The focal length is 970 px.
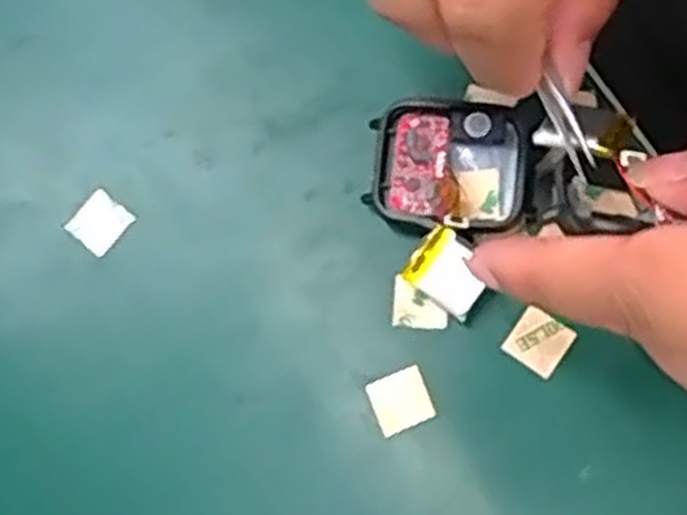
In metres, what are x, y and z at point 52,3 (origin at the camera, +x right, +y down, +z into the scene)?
(-0.092, -0.081, 0.321)

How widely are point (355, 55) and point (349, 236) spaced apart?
2.30 inches

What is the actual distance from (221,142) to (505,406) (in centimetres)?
11.6

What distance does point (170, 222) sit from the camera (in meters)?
0.29

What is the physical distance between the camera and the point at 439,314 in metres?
0.27

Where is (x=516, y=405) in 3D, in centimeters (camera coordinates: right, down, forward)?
(4.8, 4.1, 26.4)

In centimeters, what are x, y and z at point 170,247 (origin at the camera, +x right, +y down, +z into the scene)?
(-4.9, -0.3, 29.1)

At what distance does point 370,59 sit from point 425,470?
0.408 feet

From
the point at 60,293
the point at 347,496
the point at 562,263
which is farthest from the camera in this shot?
the point at 60,293

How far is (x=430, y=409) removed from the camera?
0.27 metres

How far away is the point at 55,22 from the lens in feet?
1.05

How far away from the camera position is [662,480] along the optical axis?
25.3 centimetres

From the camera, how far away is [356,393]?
27.3 cm

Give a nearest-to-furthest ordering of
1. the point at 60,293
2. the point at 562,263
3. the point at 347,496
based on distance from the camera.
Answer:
the point at 562,263, the point at 347,496, the point at 60,293

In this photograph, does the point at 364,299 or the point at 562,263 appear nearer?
the point at 562,263

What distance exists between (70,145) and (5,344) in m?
0.06

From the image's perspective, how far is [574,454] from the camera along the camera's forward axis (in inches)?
10.19

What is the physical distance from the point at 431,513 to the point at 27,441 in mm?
115

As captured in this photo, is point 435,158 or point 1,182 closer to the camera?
point 435,158

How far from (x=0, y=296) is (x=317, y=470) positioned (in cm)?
10.7

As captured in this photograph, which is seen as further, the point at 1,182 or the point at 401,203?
the point at 1,182

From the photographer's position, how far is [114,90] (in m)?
0.31

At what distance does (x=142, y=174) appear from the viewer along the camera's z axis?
0.30m
